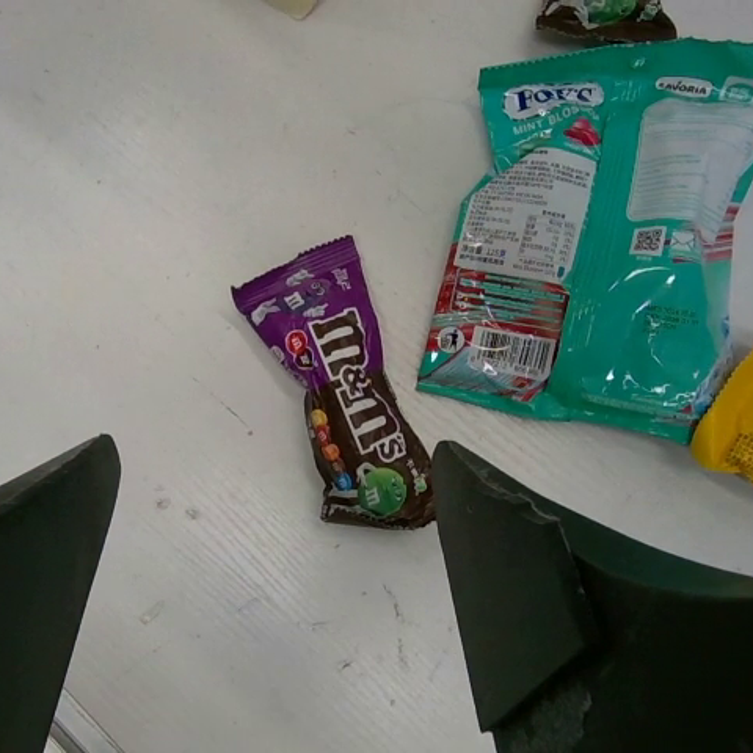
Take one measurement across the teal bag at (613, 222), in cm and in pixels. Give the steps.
True span ≈ 16.3 cm
Endpoints: (573, 421), (651, 43)
Span in the image = √((651 − 573)² + (421 − 43)²) = 386 px
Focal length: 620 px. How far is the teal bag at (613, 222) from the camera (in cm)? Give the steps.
Depth = focal length × true span ÷ span in the image = 620 × 16.3 ÷ 386 = 26.2 cm
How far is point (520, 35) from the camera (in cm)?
29.3
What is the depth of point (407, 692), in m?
0.275
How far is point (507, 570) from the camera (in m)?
0.098
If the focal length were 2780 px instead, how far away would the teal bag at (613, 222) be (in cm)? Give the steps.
Depth = focal length × true span ÷ span in the image = 2780 × 16.3 ÷ 386 = 117.4 cm
